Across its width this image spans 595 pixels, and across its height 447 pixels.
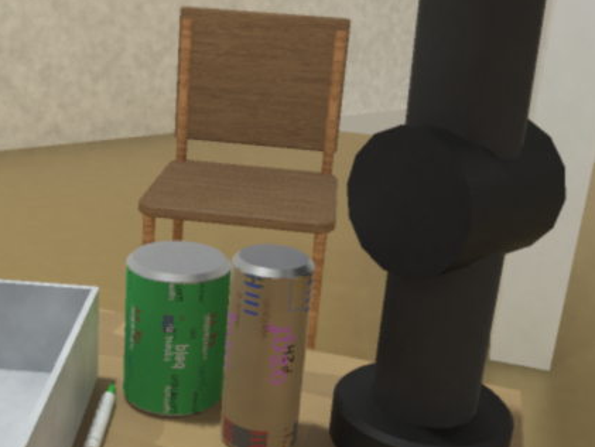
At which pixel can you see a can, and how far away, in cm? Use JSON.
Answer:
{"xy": [266, 348], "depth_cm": 53.8}

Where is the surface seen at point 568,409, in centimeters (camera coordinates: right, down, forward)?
(64.8, 44.7, 211.3)

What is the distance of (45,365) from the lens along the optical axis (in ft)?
2.08

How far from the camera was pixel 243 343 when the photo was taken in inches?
21.30

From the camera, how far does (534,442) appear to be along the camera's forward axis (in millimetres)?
1954

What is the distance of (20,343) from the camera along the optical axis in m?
0.63

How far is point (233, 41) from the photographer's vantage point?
2.12 metres

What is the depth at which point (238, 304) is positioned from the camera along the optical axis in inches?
21.18

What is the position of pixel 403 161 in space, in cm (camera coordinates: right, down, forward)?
(6.1, -3.6, 50.7)

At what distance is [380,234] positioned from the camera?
1.732 feet

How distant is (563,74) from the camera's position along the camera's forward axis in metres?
2.07
